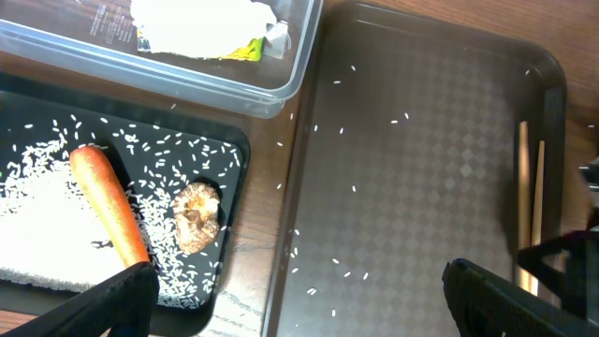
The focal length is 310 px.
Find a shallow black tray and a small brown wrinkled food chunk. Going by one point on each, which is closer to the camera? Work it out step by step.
Shallow black tray: at (429, 85), depth ≈ 34.1 cm
Small brown wrinkled food chunk: at (197, 200), depth ≈ 28.2 cm
Depths: 28.2 < 34.1
Closer to the camera: small brown wrinkled food chunk
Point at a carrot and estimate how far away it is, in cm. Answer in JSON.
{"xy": [92, 169], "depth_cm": 26.6}
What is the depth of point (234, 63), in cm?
31.6
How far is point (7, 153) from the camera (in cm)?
28.2
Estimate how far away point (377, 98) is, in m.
0.332
